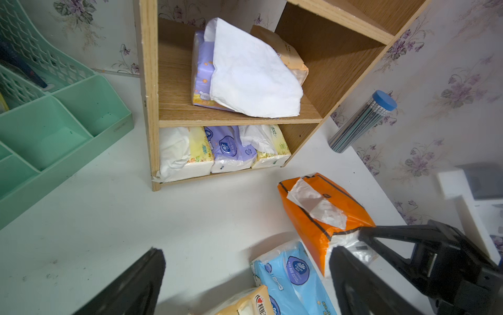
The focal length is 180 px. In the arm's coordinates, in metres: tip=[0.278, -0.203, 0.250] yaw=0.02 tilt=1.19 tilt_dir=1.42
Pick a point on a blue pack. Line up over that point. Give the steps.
Blue pack: at (282, 269)
Spot straight below the gripper: (189, 291)
Error right in the image ≈ 0.144 m
Error up in the image ≈ 0.028 m
Image right, in the arm's axes = (cos(yaw), sin(yaw)) = (cos(0.02), sin(0.02)) = (1.000, 0.020)
Image up, in the arm's axes = (-sin(yaw), cos(yaw)) = (-0.020, 1.000)
Move = error right × image right + error up × image up = 0.144 × (1.000, 0.020) + 0.028 × (-0.020, 1.000) = (0.143, 0.031) m
Goal = tip + move = (0.278, -0.203) + (0.143, 0.031) = (0.421, -0.172) m
Distance to move = √(0.143² + 0.031²) = 0.146 m
Lined up before the move (within 0.02 m)? 0.146 ≥ 0.02, so no
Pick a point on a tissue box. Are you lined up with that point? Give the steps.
Tissue box: at (268, 160)
Spot straight below the gripper: (189, 291)
Error right in the image ≈ 0.117 m
Error up in the image ≈ 0.221 m
Image right, in the arm's axes = (cos(yaw), sin(yaw)) = (cos(0.02), sin(0.02)) = (1.000, 0.020)
Image up, in the arm's axes = (-sin(yaw), cos(yaw)) = (-0.020, 1.000)
Move = error right × image right + error up × image up = 0.117 × (1.000, 0.020) + 0.221 × (-0.020, 1.000) = (0.113, 0.223) m
Goal = tip + move = (0.278, -0.203) + (0.113, 0.223) = (0.391, 0.020) m
Distance to move = √(0.113² + 0.223²) = 0.250 m
Lined up (within 0.02 m)? 0.250 ≥ 0.02, so no
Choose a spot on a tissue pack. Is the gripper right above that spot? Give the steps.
Tissue pack: at (234, 156)
Spot straight below the gripper: (189, 291)
Error right in the image ≈ 0.039 m
Error up in the image ≈ 0.202 m
Image right, in the arm's axes = (cos(yaw), sin(yaw)) = (cos(0.02), sin(0.02)) = (1.000, 0.020)
Image up, in the arm's axes = (-sin(yaw), cos(yaw)) = (-0.020, 1.000)
Move = error right × image right + error up × image up = 0.039 × (1.000, 0.020) + 0.202 × (-0.020, 1.000) = (0.035, 0.203) m
Goal = tip + move = (0.278, -0.203) + (0.035, 0.203) = (0.313, 0.000) m
Distance to move = √(0.035² + 0.203²) = 0.206 m
Lined up (within 0.02 m)? 0.206 ≥ 0.02, so no
